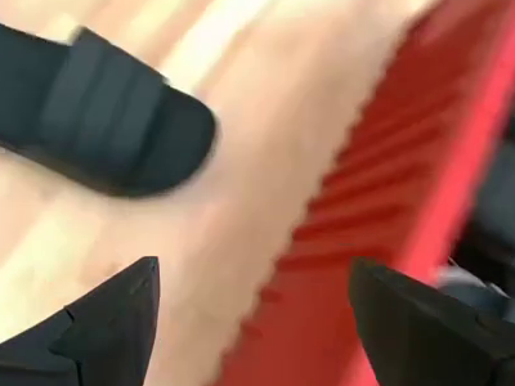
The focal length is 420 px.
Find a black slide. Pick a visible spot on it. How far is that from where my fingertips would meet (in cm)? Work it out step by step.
Where the fingertips would meet: pixel (253, 273), depth: about 10.9 cm
Black slide: pixel (44, 97), depth: about 31.2 cm
Ahead = object depth - fingertip depth = 31.2 - 10.9 = 20.3 cm
Right of the fingertips: about -13.7 cm
Down from the fingertips: about -9.8 cm
Distance = sqrt(ahead^2 + right^2 + down^2) = sqrt(20.3^2 + (-13.7)^2 + (-9.8)^2) = 26.4 cm
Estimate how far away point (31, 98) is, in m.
0.31
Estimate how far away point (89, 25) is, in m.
0.36
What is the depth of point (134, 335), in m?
0.08
